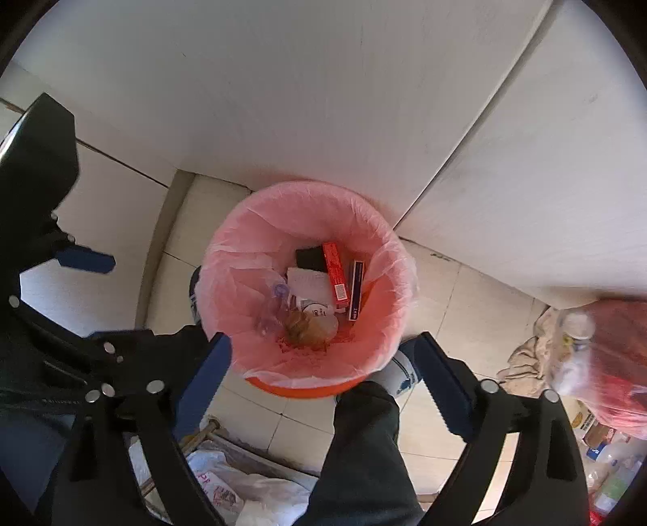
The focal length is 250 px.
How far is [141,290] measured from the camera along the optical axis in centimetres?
57.8

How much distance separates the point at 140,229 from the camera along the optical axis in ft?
1.672

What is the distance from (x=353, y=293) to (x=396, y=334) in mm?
175

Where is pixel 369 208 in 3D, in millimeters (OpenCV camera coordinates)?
(65, -81, 322)

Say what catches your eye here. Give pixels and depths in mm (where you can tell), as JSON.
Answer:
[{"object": "paper wad", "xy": [301, 324], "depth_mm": 486}, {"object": "red box", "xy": [336, 271], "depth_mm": 465}, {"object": "bottle", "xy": [275, 304], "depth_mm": 476}, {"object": "orange bin", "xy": [303, 391]}]

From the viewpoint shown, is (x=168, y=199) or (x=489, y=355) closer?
(x=489, y=355)

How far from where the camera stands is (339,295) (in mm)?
471

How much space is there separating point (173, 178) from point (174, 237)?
6.34 inches

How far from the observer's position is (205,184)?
0.602m

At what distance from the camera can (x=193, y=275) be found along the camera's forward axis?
57.5 cm

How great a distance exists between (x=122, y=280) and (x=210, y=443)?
49.0 centimetres

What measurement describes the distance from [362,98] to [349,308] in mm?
382

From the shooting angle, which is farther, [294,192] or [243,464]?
[243,464]

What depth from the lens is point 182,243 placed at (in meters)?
0.596

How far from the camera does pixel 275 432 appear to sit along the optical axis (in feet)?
1.721

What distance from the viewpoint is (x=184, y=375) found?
71mm

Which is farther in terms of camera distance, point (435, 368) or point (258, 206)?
point (258, 206)

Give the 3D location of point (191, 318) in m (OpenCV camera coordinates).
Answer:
(-0.333, 0.126, 0.578)
